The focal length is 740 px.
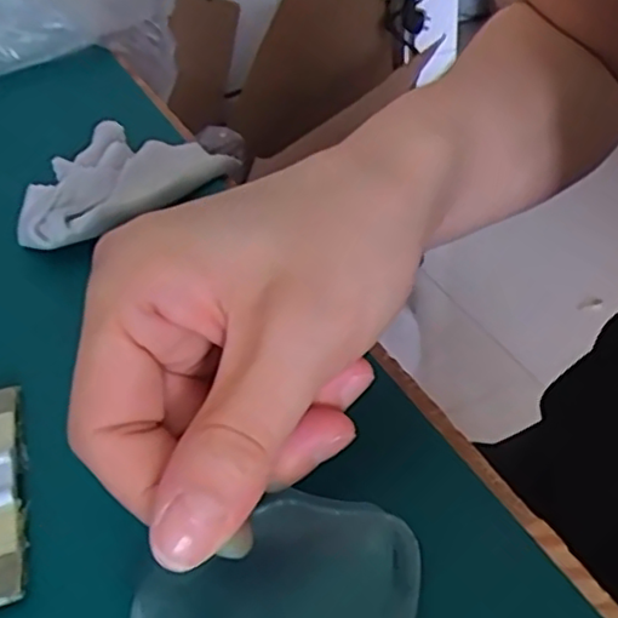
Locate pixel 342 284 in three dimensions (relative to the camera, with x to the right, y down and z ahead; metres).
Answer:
(0.008, -0.006, 0.171)

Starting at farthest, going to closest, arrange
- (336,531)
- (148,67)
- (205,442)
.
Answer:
(148,67)
(336,531)
(205,442)

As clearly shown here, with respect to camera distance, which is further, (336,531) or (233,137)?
(233,137)

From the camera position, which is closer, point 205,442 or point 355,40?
point 205,442

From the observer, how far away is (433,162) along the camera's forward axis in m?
0.209

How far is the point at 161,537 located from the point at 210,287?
0.055 m

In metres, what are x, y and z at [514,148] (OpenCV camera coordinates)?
(0.073, -0.057, 0.264)

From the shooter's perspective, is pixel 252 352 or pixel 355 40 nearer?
pixel 252 352

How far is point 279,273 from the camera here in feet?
0.563

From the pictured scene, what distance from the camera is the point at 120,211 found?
29.4 centimetres

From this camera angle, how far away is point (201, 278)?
6.70 inches

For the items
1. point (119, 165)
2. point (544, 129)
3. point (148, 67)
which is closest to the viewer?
point (544, 129)

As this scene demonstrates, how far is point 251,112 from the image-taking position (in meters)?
1.093

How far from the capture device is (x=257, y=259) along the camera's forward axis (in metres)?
0.174

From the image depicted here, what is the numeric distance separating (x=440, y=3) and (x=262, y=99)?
337 mm

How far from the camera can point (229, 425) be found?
0.524 feet

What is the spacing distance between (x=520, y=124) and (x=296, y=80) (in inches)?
36.36

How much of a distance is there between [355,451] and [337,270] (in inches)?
1.82

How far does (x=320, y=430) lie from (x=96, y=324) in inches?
2.29

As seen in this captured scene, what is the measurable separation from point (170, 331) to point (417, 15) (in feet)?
3.634

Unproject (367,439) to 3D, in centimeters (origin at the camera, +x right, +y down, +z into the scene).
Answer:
(1.5, 3.3, 18.6)

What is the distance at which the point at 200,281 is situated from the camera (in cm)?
17.0

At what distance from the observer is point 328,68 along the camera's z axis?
117.8 centimetres
